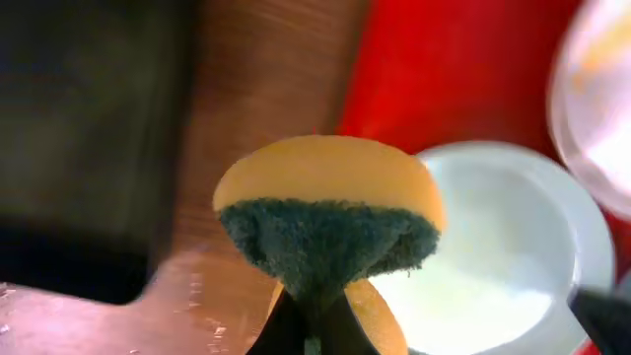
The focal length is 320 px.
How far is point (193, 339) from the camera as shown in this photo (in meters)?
0.255

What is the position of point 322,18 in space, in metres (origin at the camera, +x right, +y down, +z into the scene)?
(0.005, -0.109, 0.218)

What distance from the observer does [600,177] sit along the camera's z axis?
23.0 centimetres

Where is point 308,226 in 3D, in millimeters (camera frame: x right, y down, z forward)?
(-2, 10, 69)

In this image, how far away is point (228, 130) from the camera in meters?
0.230

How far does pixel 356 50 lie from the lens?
221 millimetres

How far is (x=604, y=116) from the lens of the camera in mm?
222

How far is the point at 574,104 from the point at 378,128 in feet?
0.446

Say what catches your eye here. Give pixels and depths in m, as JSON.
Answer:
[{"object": "sponge", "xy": [330, 213], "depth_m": 0.066}]

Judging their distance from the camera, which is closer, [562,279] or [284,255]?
[284,255]

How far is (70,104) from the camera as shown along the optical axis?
0.226 m

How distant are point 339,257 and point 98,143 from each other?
23.2 cm

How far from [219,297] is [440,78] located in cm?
23.2

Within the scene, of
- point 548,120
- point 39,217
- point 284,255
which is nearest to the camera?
point 284,255

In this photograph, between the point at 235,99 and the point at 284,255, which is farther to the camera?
the point at 235,99

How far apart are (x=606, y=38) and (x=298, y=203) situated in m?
0.258

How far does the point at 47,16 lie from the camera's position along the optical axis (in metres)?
0.217

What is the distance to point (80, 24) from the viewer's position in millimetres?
218
